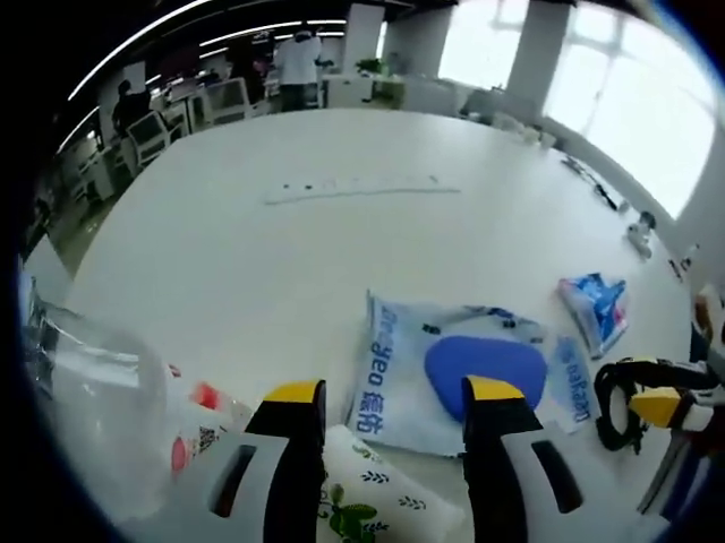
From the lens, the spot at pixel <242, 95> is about 1.381 m away.
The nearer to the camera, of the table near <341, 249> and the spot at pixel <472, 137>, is the table near <341, 249>.
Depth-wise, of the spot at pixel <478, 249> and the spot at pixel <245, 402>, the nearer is the spot at pixel <245, 402>.
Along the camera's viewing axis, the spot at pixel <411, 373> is 0.159 m out.
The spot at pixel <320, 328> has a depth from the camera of 0.182 m.
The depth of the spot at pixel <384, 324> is 0.169 m.
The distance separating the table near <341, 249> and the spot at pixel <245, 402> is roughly 0.168 m.
